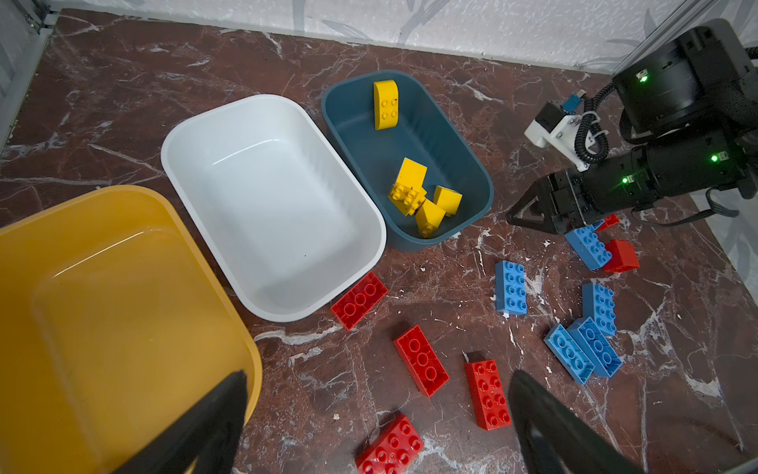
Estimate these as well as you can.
[request] Would cropping away the right half of this picture keep the part of the yellow tub at x=124, y=334 in view?
(A) yes (B) no
[reply] A
[request] If only the gripper can be moved, which way, right or left, should it go in the camera image to line up with the red lego at x=430, y=376?
(A) right (B) left
[reply] A
